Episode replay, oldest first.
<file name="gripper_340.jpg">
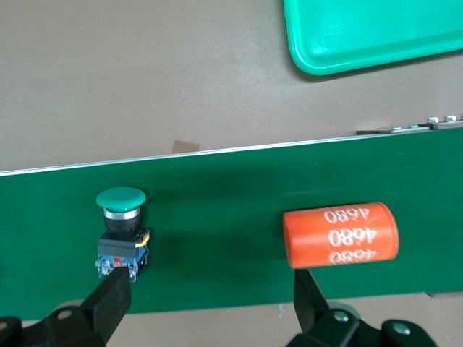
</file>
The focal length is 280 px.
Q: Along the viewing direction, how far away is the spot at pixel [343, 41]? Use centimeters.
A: 28.7
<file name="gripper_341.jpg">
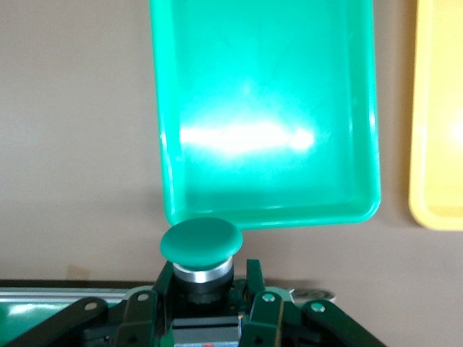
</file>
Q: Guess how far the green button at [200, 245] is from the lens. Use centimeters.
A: 12.8
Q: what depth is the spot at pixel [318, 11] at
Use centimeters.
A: 33.7
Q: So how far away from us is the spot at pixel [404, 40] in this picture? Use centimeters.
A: 33.9
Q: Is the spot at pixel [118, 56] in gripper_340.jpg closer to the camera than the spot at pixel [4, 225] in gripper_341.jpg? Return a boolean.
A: True
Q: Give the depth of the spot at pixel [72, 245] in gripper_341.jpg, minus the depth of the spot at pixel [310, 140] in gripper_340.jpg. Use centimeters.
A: 4.8
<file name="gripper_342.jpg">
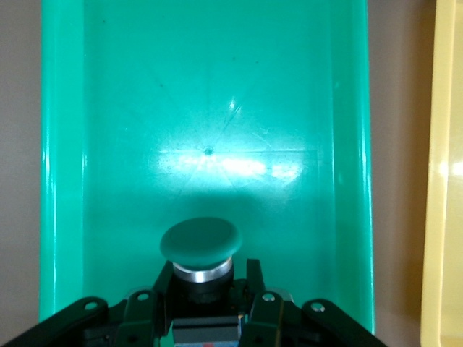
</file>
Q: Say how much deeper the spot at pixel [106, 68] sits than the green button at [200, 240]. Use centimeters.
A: 10.1
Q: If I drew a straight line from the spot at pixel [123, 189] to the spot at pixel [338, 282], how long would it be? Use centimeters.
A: 19.5
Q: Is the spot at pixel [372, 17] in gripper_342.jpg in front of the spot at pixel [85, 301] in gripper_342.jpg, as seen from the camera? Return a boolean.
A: False
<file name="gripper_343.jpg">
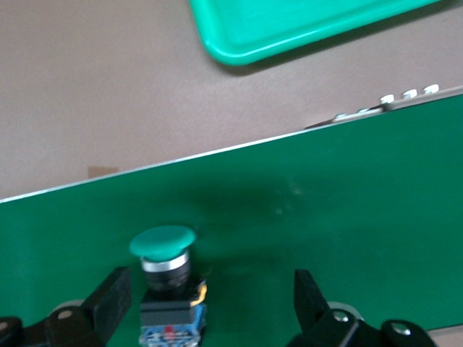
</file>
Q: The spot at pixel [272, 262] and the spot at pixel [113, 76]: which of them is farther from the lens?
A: spot at pixel [113, 76]
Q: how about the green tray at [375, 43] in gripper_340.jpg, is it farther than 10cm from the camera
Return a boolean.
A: True
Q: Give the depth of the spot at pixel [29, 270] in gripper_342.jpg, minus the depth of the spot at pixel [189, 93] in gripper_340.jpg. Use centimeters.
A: -7.3
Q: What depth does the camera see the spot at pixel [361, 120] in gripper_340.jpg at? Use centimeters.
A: 30.1
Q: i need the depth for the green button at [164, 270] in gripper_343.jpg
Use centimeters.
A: 17.2
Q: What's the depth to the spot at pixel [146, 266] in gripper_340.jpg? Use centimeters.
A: 25.8
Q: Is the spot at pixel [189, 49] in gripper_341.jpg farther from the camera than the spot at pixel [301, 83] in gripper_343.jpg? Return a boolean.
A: True
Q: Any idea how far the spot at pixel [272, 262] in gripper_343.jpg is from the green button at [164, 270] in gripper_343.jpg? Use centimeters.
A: 6.9
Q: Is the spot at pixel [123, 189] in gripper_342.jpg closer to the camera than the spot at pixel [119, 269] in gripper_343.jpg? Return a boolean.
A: False
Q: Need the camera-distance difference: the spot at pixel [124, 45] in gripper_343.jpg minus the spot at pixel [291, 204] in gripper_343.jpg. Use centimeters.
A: 6.3
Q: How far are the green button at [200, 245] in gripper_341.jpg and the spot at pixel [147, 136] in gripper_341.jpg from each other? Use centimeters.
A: 25.1
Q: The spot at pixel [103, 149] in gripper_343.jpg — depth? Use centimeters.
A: 25.5
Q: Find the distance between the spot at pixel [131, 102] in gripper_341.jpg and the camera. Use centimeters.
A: 34.6
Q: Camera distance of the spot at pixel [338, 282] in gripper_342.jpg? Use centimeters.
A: 23.2
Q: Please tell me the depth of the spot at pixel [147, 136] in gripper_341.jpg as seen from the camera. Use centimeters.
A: 34.7
